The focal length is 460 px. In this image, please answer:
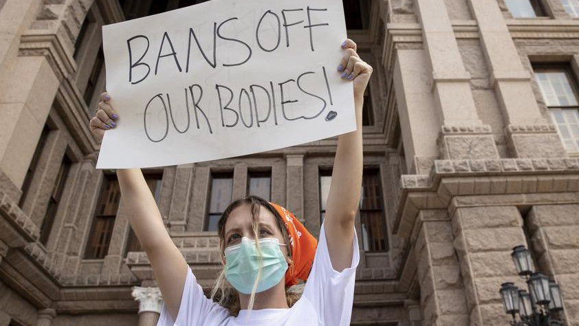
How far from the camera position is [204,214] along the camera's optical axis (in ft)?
43.5

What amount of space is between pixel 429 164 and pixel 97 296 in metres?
8.94

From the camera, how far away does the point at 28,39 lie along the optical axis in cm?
1101

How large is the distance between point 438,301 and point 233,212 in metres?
5.65

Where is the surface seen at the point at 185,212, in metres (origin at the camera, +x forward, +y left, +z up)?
(13.04, 2.94, -1.39)

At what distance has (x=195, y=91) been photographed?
2.84 m

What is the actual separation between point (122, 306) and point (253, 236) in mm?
10920

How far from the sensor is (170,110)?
2.83 meters

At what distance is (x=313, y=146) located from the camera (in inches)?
562

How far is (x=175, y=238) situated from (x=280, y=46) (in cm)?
957

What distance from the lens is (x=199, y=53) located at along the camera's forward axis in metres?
2.95

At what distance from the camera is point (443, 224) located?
779 cm

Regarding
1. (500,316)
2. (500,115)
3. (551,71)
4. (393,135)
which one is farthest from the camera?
(393,135)

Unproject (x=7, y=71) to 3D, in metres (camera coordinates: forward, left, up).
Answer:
(10.45, 6.28, 2.05)

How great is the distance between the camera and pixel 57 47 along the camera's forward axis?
11.3 metres

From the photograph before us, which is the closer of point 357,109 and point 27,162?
point 357,109

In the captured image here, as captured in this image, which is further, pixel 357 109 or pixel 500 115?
pixel 500 115

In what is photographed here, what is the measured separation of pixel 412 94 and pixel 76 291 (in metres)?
9.61

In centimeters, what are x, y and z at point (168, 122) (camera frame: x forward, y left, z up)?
(279, 72, 24)

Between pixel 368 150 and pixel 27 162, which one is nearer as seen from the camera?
pixel 27 162

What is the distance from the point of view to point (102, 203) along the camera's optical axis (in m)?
14.1

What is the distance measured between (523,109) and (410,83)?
7.44 feet

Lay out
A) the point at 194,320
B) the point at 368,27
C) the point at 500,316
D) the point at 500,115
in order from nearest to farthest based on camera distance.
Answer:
1. the point at 194,320
2. the point at 500,316
3. the point at 500,115
4. the point at 368,27
